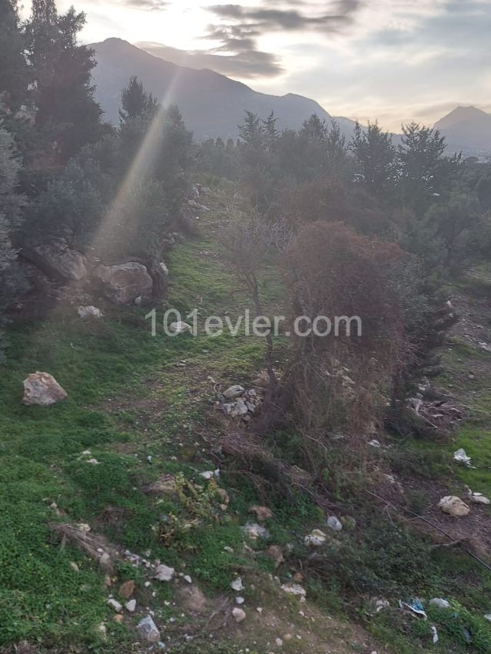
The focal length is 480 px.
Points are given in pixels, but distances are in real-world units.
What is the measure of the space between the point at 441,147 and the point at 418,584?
1189 inches

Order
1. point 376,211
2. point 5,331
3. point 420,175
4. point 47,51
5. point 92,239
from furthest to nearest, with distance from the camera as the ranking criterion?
point 420,175 > point 376,211 > point 47,51 > point 92,239 > point 5,331

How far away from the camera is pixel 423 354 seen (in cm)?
1264

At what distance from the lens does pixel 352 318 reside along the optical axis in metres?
8.71

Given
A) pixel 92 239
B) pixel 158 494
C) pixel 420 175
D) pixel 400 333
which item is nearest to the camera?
pixel 158 494

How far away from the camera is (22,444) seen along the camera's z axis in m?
7.64

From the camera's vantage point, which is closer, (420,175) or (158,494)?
(158,494)

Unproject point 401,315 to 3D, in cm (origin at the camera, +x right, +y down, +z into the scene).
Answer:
(286, -22, 879)

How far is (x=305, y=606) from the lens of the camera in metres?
6.16

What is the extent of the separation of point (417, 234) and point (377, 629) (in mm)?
17935

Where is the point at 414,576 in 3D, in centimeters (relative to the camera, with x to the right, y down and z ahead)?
(251, 371, 714)

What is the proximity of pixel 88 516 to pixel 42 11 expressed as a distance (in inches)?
1024

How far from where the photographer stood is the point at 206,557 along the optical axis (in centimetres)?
630

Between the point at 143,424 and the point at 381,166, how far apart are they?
82.4 ft

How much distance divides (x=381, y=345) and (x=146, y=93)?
23012 mm

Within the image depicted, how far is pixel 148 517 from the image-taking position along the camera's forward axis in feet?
21.7

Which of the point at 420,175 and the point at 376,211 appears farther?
the point at 420,175

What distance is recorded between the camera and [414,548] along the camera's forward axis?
7.62 m

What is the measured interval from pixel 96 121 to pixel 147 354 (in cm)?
1361

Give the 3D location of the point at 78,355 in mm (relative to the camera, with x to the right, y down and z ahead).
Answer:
(-3756, 650, 10856)

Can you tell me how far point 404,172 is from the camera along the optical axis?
100 ft

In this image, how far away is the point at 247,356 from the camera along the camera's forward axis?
39.8 ft

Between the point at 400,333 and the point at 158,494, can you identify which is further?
the point at 400,333
